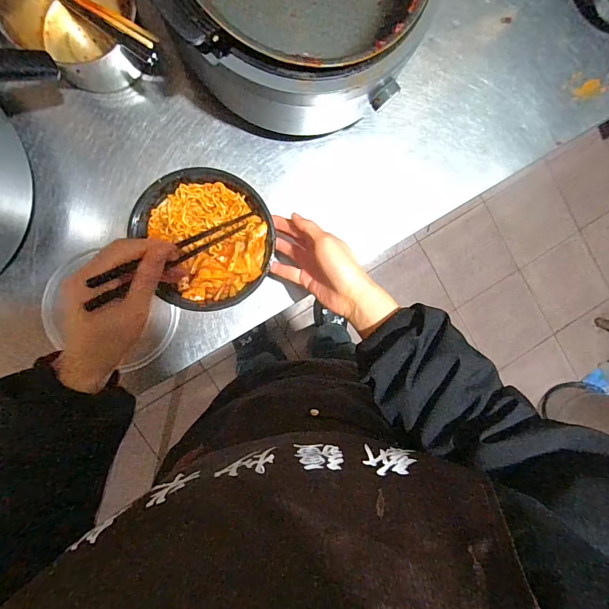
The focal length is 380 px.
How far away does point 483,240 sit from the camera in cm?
151.4

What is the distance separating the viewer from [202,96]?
1.801 ft

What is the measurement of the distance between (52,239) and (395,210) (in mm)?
504

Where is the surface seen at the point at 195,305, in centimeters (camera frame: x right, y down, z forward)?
(-13.2, 0.1, 47.9)

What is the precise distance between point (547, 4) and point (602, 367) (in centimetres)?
164.0

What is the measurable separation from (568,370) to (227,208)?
173.1 centimetres

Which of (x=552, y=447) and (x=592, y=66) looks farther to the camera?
(x=592, y=66)

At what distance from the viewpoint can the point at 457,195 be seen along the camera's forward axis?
590mm

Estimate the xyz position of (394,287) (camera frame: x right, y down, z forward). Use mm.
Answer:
(356, -67, 1446)

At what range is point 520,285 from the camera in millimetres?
1562

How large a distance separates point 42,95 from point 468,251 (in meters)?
1.424

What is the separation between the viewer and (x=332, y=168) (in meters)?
0.578

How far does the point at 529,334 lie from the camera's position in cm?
157.3

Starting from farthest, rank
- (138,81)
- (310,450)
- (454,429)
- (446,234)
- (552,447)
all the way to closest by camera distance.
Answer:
1. (446,234)
2. (138,81)
3. (454,429)
4. (552,447)
5. (310,450)

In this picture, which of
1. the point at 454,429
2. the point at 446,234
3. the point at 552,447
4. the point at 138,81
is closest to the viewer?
the point at 552,447

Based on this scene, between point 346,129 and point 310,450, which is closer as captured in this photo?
point 310,450

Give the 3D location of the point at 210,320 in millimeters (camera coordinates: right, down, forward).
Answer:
(-136, 22, 575)

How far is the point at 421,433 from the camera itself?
35.3 centimetres

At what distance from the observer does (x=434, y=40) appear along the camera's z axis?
0.560 metres

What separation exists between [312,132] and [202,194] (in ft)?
0.654

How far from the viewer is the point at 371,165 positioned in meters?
0.584

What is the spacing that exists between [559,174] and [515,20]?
1.237 meters

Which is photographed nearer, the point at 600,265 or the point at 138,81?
the point at 138,81
